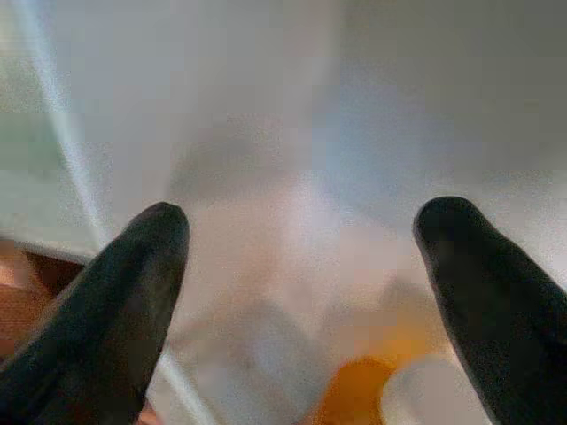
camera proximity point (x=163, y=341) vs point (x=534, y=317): Point (x=534, y=317)
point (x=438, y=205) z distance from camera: 9 centimetres
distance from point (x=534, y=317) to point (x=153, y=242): 7 centimetres
